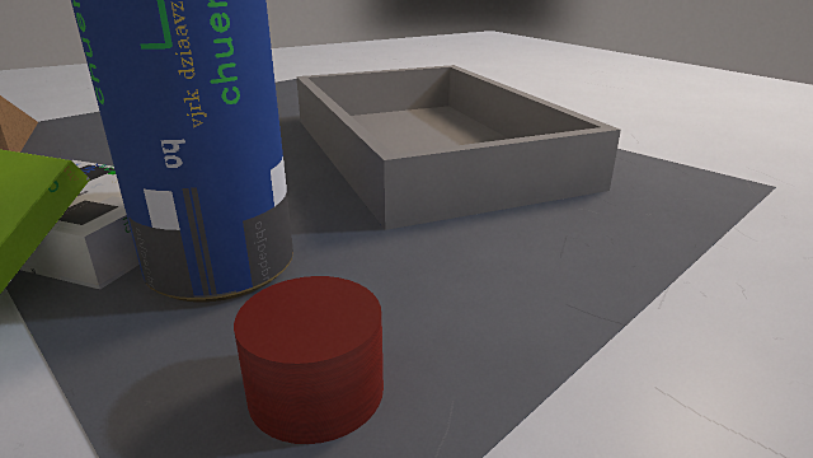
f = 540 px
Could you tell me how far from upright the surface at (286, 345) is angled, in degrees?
approx. 90°
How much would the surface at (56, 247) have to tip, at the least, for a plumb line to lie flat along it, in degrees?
approx. 0°
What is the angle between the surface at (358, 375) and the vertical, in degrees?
approx. 0°
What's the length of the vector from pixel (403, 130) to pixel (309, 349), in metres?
approx. 0.307 m
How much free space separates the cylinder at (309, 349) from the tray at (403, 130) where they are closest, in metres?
approx. 0.096 m
